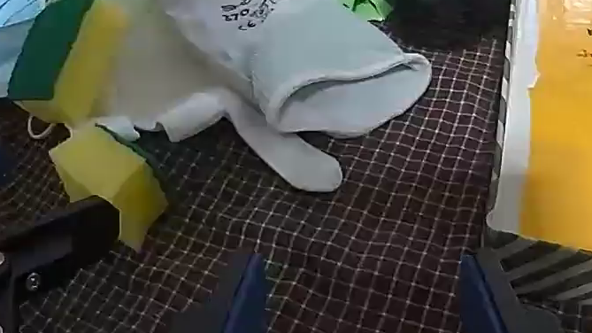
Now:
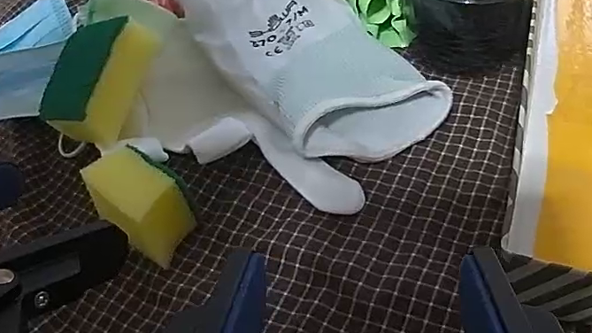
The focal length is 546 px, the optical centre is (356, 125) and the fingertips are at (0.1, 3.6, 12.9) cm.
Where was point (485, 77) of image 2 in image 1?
[464, 50]
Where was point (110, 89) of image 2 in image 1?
[79, 66]
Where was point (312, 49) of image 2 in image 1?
[287, 22]
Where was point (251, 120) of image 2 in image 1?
[224, 96]
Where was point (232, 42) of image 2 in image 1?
[204, 16]
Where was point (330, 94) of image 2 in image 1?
[305, 68]
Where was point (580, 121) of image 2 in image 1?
[563, 95]
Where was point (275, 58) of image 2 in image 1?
[248, 33]
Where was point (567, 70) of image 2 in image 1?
[549, 43]
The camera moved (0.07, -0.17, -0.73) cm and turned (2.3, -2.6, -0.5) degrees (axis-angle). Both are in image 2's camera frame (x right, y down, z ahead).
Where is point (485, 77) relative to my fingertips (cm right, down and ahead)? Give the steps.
Same point in image 1: (464, 50)
Lens distortion: small
With the camera's turn undone = (464, 50) rotated by (-2.3, 2.6, 0.5) degrees = (490, 73)
Parallax in x = 490 - 485 = 5 px, too small to triangulate
Depth ≈ 27.2 cm
Right of the camera ≈ 6.6 cm
Down from the camera ≈ -2.4 cm
From the fingertips = (right, down, depth) - fingertips = (6.6, -2.4, 27.2) - (0.1, 3.6, 12.9) = (6.5, -6.0, 14.3) cm
Between the fingers? no
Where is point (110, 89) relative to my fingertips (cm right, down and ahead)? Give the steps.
Same point in image 1: (79, 66)
Lens distortion: too large to triangulate
Depth ≈ 23.3 cm
Right of the camera ≈ -11.4 cm
Down from the camera ≈ -1.7 cm
From the fingertips = (right, down, depth) - fingertips = (-11.4, -1.7, 23.3) - (0.1, 3.6, 12.9) = (-11.5, -5.3, 10.4) cm
Between the fingers? no
